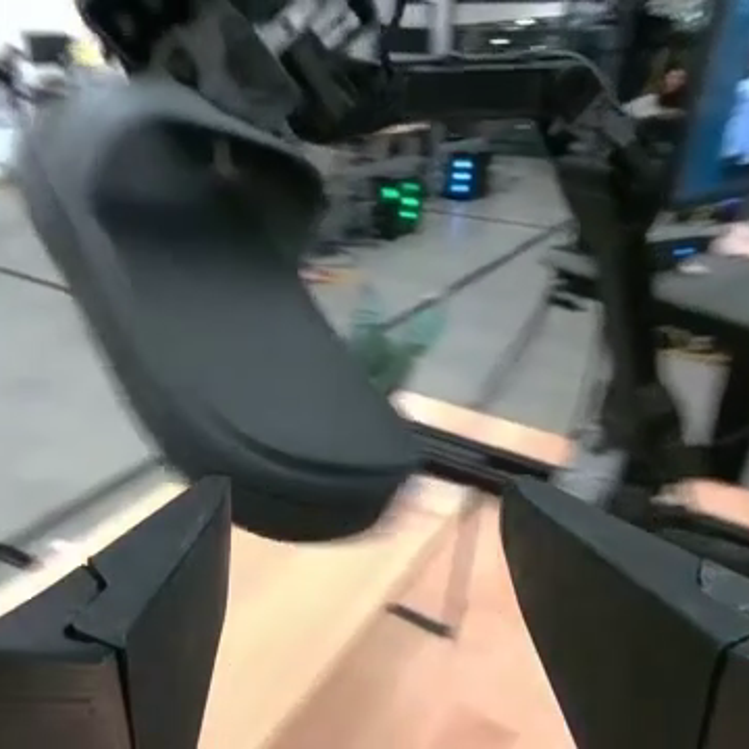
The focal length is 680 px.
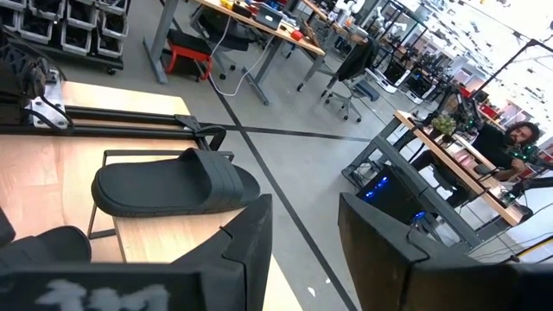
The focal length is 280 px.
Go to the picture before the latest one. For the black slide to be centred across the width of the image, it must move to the right.
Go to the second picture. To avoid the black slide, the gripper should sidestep right.
